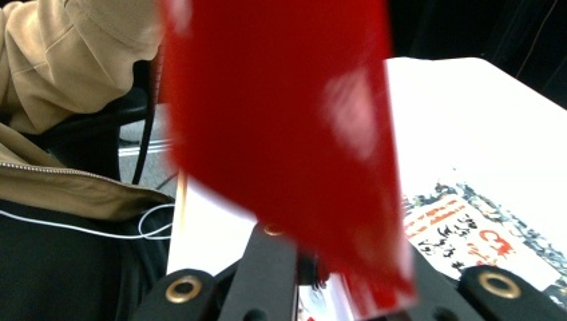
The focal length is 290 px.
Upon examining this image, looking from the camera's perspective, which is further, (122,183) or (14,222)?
(122,183)

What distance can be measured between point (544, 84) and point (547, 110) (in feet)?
3.814

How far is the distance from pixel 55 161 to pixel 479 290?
1.375ft

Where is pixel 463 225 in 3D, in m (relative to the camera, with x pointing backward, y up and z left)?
(-0.263, -0.059, -0.164)

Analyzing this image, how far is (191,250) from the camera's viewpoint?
26.8 centimetres

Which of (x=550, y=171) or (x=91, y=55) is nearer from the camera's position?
(x=91, y=55)

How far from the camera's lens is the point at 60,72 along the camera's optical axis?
1.008ft

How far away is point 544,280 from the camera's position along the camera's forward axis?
0.748ft

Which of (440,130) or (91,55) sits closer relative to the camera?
(91,55)

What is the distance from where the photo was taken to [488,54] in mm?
1266

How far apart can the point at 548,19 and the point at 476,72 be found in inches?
39.60

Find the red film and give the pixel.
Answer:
[294,134]

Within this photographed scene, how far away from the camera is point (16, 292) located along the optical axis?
0.767 ft

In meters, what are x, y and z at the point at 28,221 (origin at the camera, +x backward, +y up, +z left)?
(-0.276, -0.058, 0.243)

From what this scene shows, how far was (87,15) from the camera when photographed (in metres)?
0.262

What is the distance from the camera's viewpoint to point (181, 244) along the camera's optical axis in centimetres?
27.4

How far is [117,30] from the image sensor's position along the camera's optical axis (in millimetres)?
265

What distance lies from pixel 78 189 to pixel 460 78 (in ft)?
1.934
